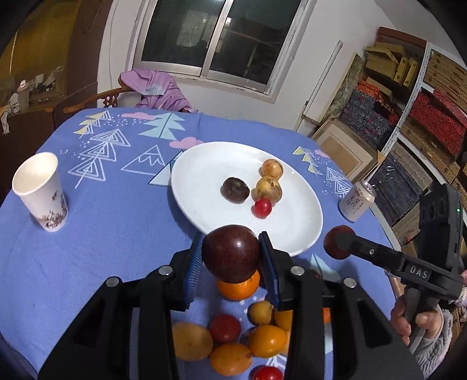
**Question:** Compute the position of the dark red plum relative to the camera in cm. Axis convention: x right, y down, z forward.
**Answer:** [0.0, 3.8, 9.7]

